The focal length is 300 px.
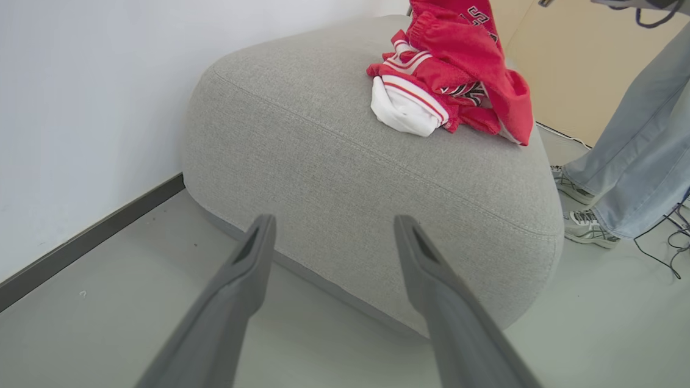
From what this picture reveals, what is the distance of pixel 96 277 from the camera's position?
0.45 metres

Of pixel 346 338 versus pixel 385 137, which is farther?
pixel 346 338

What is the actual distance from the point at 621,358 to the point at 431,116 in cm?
76.0

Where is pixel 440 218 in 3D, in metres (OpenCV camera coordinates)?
(0.104, 0.026, 0.329)

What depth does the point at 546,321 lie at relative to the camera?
0.67m

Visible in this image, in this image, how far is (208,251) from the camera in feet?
1.76

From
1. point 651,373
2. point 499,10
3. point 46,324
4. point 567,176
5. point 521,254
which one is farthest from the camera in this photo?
point 499,10

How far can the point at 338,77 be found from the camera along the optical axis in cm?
38.8

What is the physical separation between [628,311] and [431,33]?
3.029 feet

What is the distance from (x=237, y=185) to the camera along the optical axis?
408mm

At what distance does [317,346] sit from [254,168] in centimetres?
30.1

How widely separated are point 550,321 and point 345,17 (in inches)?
37.76

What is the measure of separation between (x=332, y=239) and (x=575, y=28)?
1798 mm

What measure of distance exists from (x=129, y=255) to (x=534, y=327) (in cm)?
79.9

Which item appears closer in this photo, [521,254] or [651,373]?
[521,254]

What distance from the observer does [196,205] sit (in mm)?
587

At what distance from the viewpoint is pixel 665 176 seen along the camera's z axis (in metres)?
0.77

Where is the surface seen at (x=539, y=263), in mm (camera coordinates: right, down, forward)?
(214, 77, 330)

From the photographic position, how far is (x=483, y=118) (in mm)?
358

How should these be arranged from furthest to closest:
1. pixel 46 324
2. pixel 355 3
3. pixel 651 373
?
pixel 355 3 → pixel 651 373 → pixel 46 324

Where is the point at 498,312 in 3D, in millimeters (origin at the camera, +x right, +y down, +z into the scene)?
(183, 141, 360)

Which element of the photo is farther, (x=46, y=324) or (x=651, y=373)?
(x=651, y=373)

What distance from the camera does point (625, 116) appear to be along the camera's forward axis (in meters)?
0.91
